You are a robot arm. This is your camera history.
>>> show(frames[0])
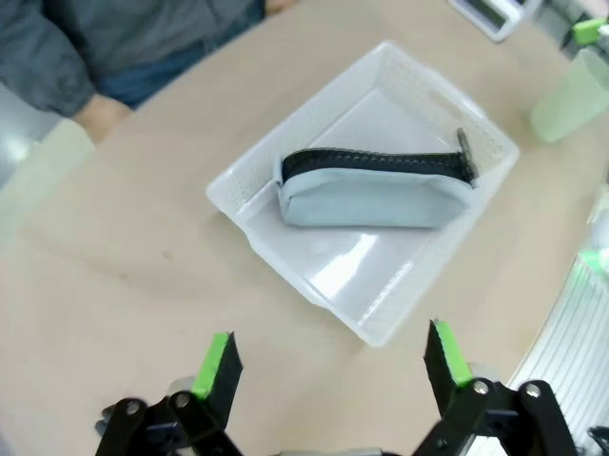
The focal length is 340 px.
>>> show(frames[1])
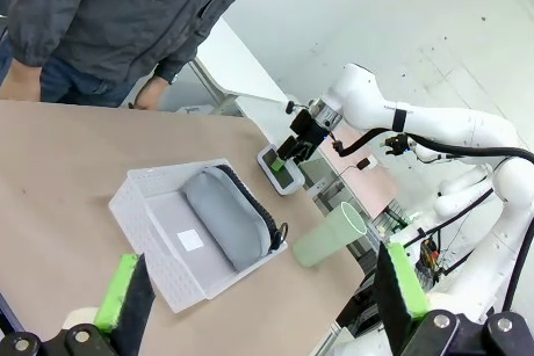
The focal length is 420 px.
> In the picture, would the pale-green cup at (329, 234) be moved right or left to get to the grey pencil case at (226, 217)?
Left.
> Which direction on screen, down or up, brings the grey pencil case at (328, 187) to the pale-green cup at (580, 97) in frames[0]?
Up.
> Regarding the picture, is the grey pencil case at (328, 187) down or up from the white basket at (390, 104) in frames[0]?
Down.
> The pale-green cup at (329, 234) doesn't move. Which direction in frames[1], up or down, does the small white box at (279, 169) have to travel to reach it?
Down.
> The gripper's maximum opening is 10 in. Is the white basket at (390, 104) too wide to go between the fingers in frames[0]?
No.
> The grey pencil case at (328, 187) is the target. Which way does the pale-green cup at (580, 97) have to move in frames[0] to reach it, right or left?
Left.
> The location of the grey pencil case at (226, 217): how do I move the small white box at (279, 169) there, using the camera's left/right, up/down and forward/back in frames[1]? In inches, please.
4.9 in to the left, then 2.3 in down, then 15.3 in back.
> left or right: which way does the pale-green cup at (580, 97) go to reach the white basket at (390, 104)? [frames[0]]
Left.
